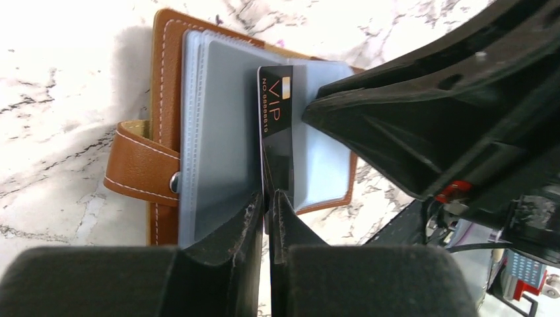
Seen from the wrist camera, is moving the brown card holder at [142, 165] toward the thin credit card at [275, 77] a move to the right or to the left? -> right
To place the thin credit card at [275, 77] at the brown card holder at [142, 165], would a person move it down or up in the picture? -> down
